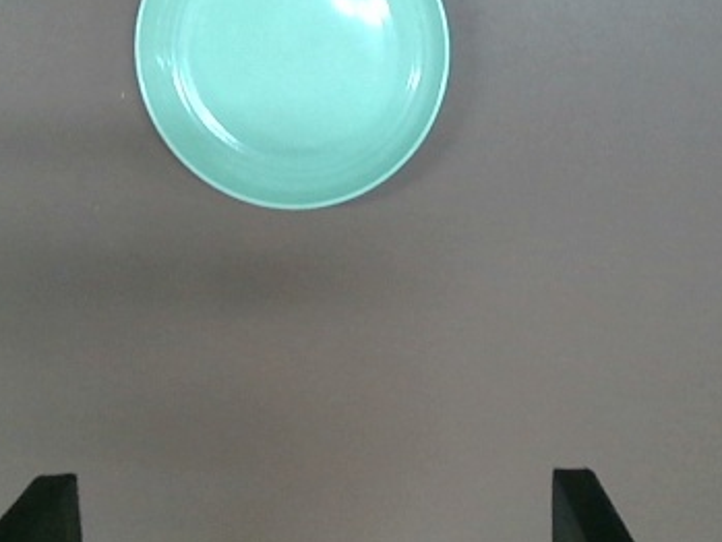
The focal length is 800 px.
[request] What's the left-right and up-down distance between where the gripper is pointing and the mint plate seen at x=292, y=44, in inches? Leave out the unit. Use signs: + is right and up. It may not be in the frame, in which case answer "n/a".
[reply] -1.4, 4.5
